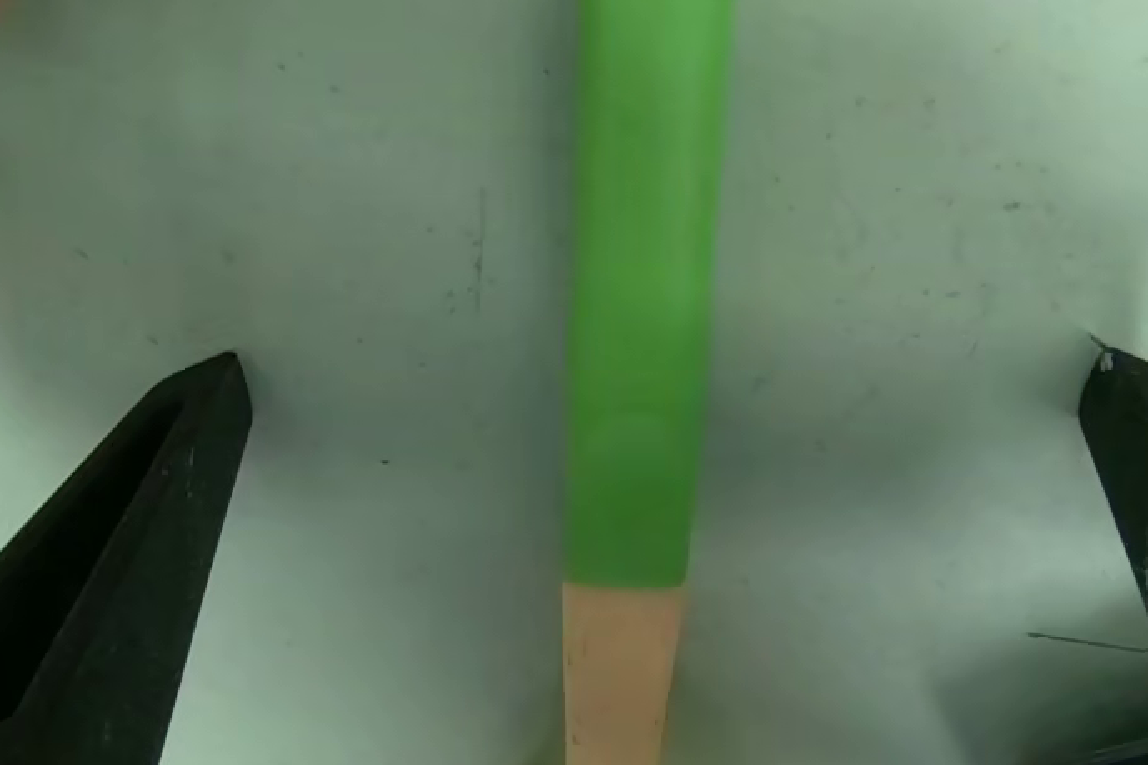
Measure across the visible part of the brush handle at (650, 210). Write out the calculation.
Physical span ≈ 1.3 cm
Edge pixels: (576, 207), (716, 214)
Span in the image = √((716 - 576)² + (214 - 207)²) = 140 px
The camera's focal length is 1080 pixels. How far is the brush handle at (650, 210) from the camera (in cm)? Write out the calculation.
Depth = focal length · physical span / span in the image = 1080 · 1.3 / 140 = 10.0 cm
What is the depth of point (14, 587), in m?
0.083
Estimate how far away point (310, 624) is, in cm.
13.8
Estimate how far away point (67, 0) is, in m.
0.107
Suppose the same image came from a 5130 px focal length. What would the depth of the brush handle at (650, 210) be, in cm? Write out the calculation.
Depth = focal length · physical span / span in the image = 5130 · 1.3 / 140 = 47.6 cm
